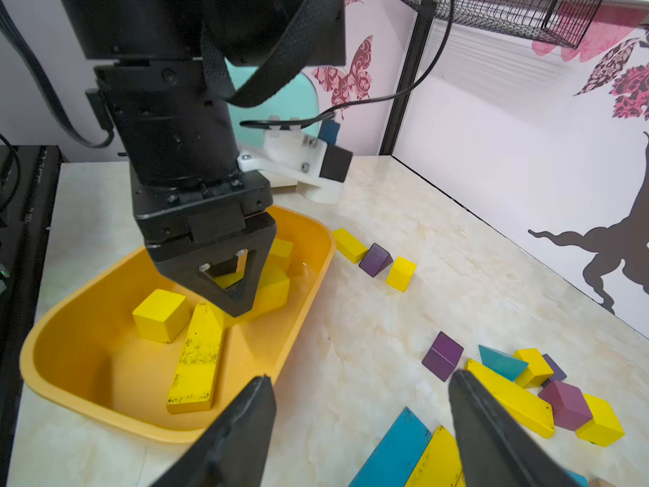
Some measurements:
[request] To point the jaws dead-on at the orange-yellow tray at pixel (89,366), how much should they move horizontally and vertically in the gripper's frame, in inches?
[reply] left 8.4; down 3.7
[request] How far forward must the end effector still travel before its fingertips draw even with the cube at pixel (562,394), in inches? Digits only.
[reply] 4.9
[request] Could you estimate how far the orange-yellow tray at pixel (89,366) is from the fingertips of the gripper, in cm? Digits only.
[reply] 24.8
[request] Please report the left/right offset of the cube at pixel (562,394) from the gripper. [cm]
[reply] right 20.9
